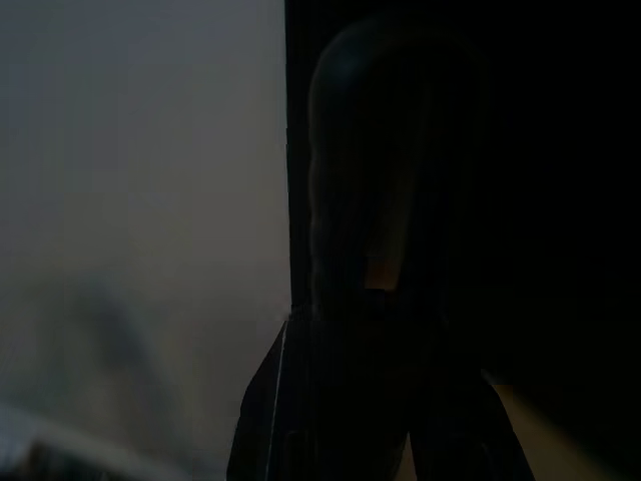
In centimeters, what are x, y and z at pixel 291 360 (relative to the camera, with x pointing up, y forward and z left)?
(-2.2, 7.2, 0.5)

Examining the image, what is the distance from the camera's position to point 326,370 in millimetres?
74

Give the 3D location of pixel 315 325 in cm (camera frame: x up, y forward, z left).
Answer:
(-1.7, 7.6, 0.1)

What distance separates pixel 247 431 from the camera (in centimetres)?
6.6

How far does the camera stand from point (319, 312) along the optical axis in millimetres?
78

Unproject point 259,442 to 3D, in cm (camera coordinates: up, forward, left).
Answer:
(-3.3, 6.4, 1.0)

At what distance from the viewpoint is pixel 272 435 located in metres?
0.07

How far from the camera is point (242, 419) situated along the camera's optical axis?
0.07 meters

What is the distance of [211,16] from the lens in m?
0.23

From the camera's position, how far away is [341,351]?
74mm

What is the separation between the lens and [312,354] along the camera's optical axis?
74 millimetres

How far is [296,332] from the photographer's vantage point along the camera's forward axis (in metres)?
0.07
